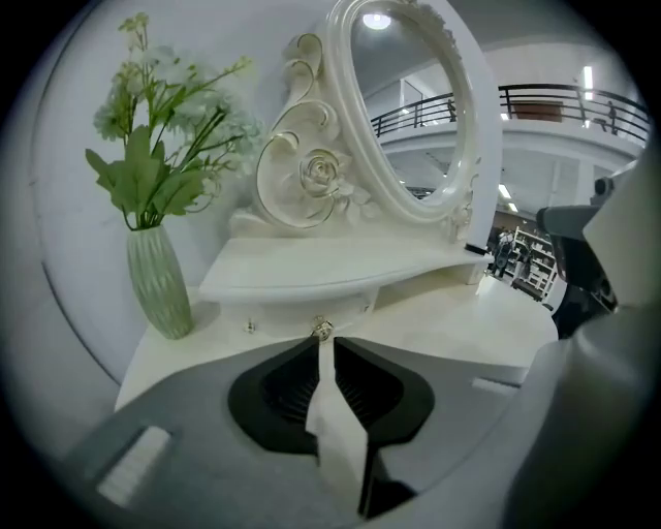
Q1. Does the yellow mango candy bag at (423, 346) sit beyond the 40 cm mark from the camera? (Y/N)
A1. I'd need a view that shows the yellow mango candy bag, and this one doesn't.

